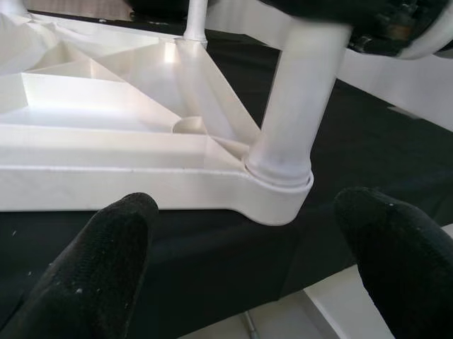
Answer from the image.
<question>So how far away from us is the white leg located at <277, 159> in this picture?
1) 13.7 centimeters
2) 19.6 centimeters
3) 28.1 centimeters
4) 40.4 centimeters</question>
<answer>2) 19.6 centimeters</answer>
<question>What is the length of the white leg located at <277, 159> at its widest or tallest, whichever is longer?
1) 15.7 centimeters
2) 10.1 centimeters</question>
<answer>2) 10.1 centimeters</answer>
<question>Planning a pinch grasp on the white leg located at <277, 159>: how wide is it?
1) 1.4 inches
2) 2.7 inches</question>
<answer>1) 1.4 inches</answer>
